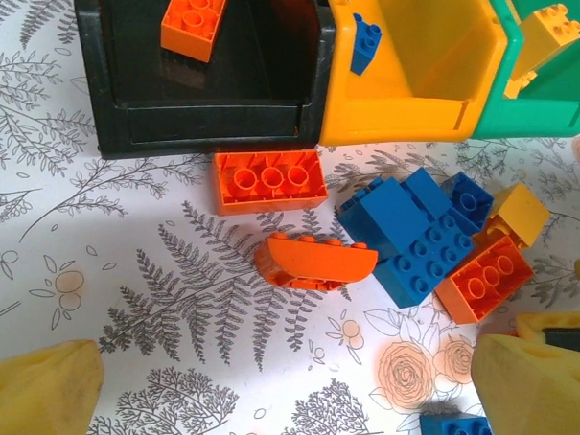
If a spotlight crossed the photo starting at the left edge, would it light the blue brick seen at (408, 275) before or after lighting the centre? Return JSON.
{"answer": "after"}
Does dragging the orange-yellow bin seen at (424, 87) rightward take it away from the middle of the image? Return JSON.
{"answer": "yes"}
